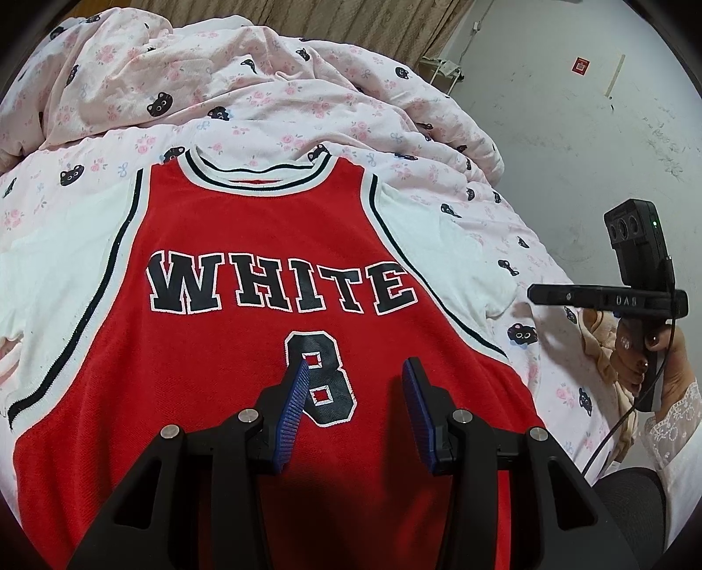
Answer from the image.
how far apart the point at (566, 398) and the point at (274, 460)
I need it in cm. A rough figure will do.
They're about 24 centimeters apart.

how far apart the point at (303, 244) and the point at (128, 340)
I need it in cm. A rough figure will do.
They're about 12 centimeters apart.

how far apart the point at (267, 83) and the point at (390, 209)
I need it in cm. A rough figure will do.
They're about 24 centimeters apart.

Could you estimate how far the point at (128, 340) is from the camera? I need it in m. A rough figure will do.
It's about 0.09 meters away.

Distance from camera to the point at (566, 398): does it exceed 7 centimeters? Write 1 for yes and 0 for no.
1

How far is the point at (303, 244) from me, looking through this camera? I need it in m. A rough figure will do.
Looks like 0.18 meters.

